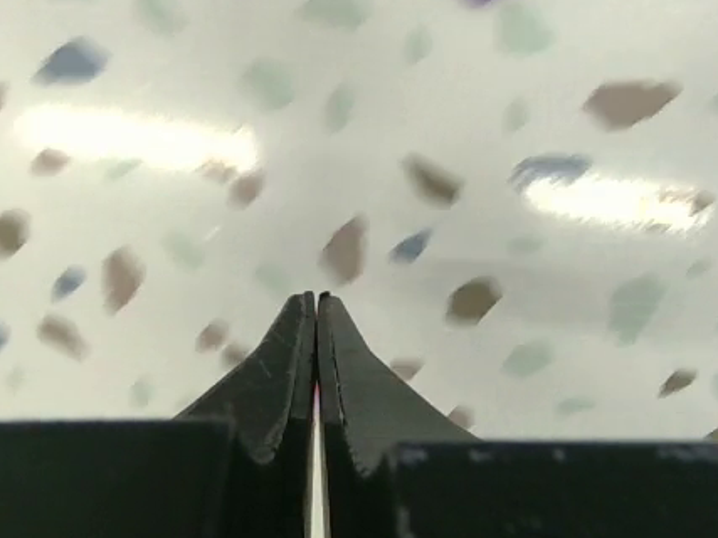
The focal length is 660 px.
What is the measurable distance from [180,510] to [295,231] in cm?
16.2

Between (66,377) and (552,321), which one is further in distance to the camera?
(66,377)

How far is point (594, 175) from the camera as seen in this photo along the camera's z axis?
0.577 ft

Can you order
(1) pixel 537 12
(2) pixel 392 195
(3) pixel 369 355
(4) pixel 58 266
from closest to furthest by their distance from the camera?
(3) pixel 369 355 < (1) pixel 537 12 < (2) pixel 392 195 < (4) pixel 58 266

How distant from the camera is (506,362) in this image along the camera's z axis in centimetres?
20.1

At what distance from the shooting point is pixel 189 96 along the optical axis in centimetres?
17.9

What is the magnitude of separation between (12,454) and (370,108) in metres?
0.153

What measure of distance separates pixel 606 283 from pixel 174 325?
5.11 inches

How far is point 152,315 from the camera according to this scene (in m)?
0.208

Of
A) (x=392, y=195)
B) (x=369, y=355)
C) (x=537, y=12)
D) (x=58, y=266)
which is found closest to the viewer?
(x=369, y=355)

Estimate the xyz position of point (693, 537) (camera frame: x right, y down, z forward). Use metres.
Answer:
(0.015, 0.012, 0.032)

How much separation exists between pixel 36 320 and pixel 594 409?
0.179 m

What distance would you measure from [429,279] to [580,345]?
4.8 cm

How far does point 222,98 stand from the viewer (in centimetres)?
17.8

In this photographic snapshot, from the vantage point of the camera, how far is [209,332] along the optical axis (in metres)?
0.208

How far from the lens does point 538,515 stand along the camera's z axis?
3.2 centimetres

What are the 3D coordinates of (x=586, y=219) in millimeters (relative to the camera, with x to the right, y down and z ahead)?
(61, -14, 181)

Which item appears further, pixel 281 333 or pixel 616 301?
pixel 616 301

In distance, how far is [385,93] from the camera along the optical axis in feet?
0.568

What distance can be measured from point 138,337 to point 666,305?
159 mm

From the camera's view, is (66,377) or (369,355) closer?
(369,355)

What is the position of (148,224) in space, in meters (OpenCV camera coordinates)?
(-0.063, -0.013, 0.196)

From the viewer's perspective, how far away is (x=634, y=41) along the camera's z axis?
0.162 metres
